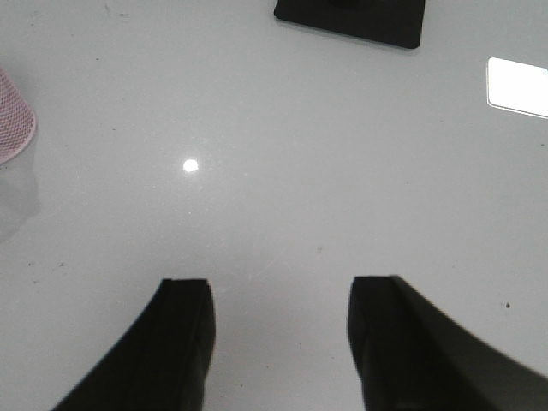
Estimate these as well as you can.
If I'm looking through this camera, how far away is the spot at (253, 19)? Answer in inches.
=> 18.5
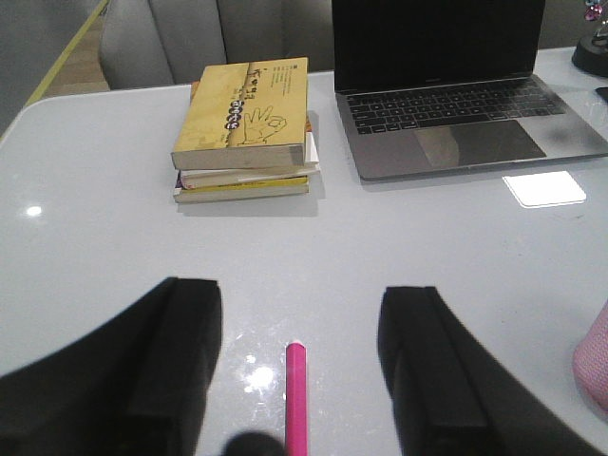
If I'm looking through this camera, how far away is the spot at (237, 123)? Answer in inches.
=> 21.1
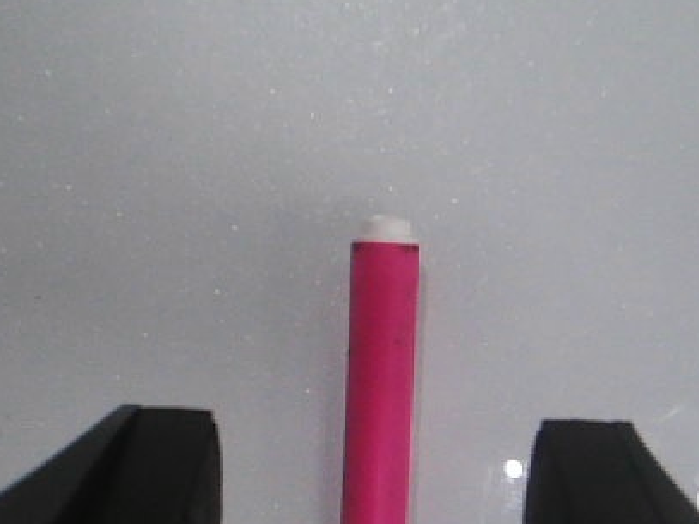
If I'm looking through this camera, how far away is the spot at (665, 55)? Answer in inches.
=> 7.6
